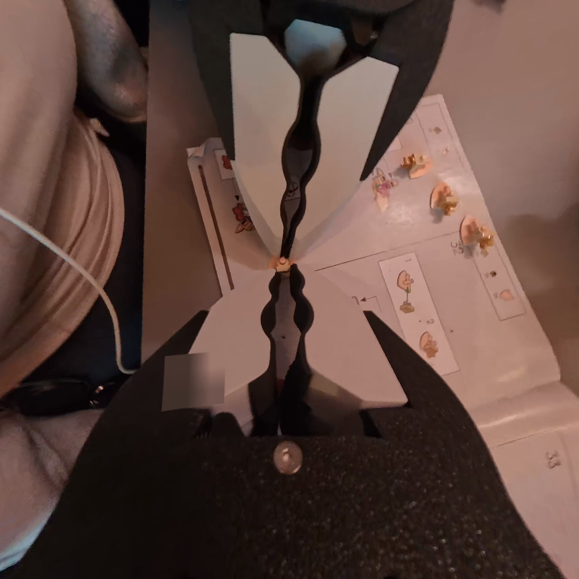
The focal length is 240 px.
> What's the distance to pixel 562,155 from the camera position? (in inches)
6.5 in
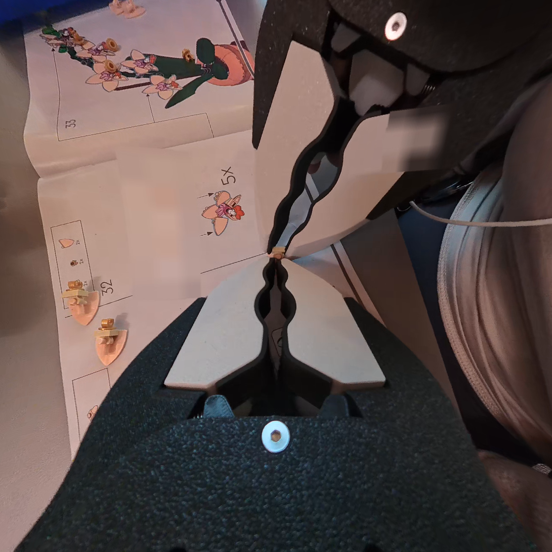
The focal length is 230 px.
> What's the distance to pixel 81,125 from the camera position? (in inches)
6.6 in
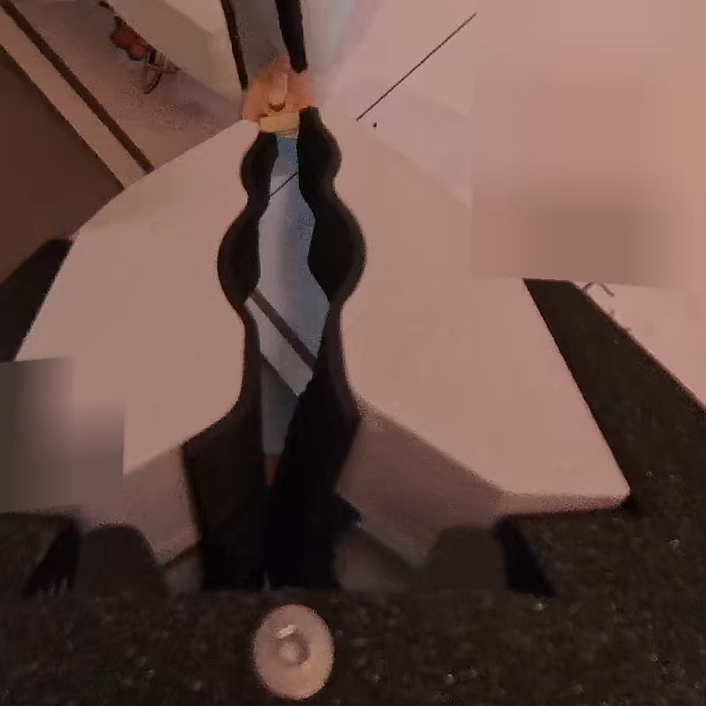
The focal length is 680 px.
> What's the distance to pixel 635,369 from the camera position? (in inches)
3.2 in
